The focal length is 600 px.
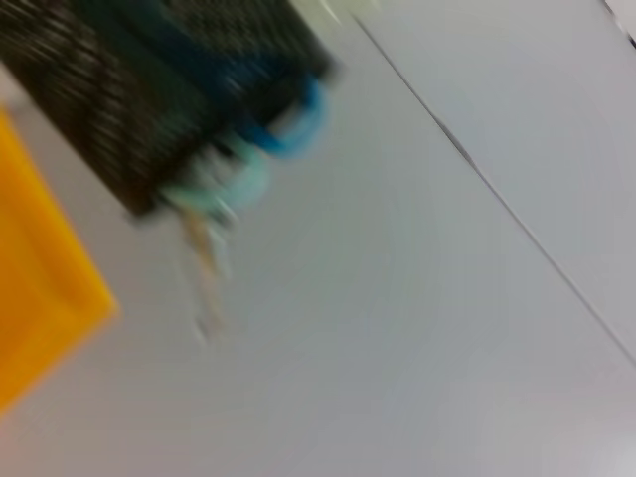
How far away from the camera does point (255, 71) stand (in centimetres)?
16.1

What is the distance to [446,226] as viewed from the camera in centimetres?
45.8

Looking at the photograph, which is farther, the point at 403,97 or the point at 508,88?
the point at 508,88

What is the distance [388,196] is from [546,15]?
1.139 feet

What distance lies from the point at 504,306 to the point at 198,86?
360mm

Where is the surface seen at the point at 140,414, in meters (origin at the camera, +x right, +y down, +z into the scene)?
(-0.092, 0.087, 0.303)

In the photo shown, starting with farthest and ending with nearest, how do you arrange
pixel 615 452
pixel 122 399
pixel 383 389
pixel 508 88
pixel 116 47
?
pixel 508 88, pixel 615 452, pixel 383 389, pixel 122 399, pixel 116 47

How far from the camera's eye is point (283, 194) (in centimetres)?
38.8

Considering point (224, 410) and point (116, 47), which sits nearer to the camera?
point (116, 47)

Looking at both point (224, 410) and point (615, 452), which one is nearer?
point (224, 410)

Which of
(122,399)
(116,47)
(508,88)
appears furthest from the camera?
(508,88)

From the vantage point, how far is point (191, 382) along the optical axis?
0.32 metres

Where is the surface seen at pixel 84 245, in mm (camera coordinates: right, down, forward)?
(-124, 3, 313)

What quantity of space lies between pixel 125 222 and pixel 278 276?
0.10 m

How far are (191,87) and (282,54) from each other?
0.089ft

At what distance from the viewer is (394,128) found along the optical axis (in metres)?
0.46

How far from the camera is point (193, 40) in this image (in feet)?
0.52

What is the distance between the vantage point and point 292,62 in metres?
0.17

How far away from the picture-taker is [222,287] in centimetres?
34.6

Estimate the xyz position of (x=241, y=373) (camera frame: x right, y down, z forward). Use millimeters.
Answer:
(-46, 74, 337)

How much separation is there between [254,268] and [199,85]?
0.21 m

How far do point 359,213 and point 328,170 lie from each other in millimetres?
36

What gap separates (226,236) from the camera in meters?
0.36
